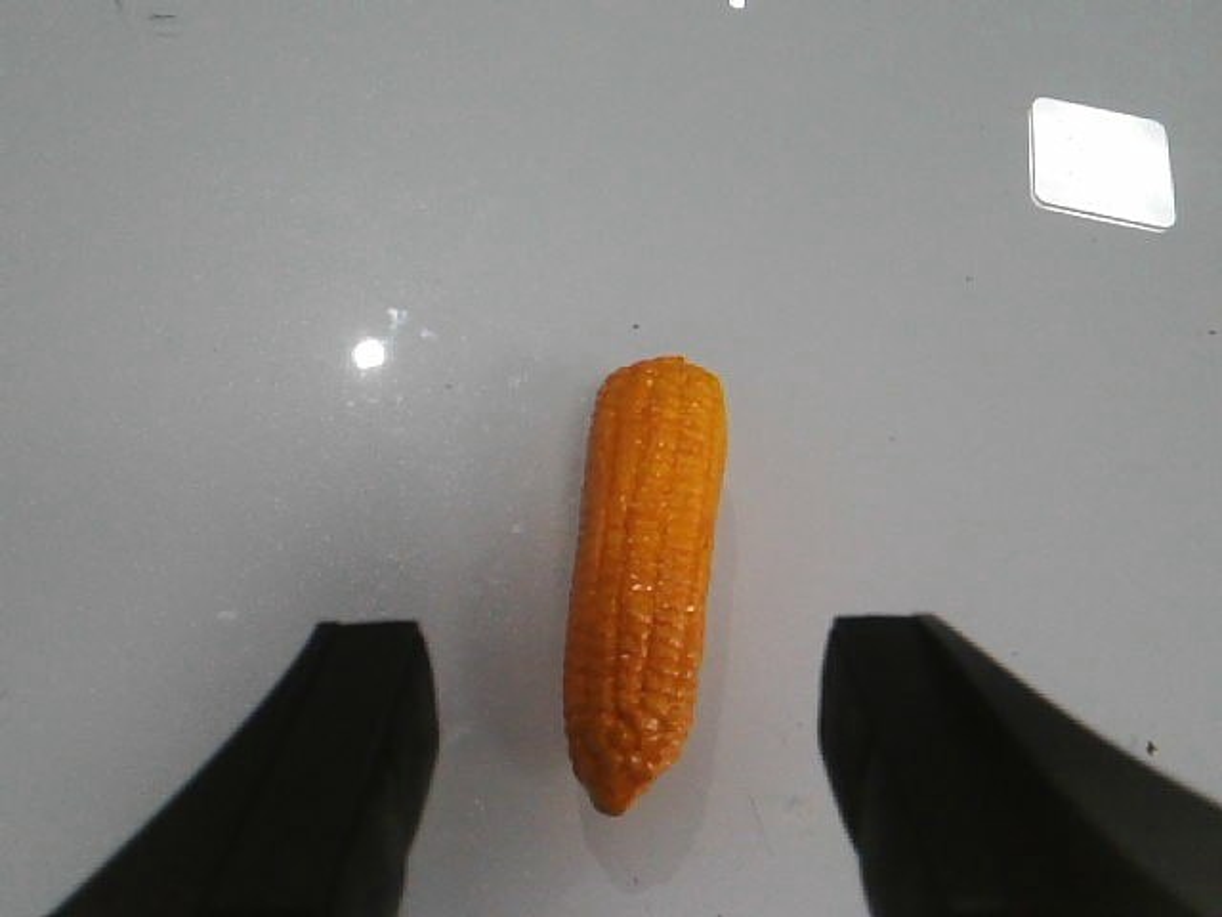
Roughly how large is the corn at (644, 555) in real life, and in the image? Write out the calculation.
True span ≈ 13.5 cm
Edge pixels: (614, 815), (668, 356)
Span in the image = √((668 - 614)² + (815 - 356)²) = 462 px
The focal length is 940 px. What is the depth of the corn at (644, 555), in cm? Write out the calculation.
Distance from the camera = focal length × true span / span in the image = 940 × 13.5 / 462 = 27.5 cm
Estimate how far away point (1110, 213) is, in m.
0.398
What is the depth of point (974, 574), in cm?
31.4
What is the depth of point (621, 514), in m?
0.270
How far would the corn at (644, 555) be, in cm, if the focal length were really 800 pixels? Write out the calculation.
Distance from the camera = focal length × true span / span in the image = 800 × 13.5 / 462 = 23.4 cm
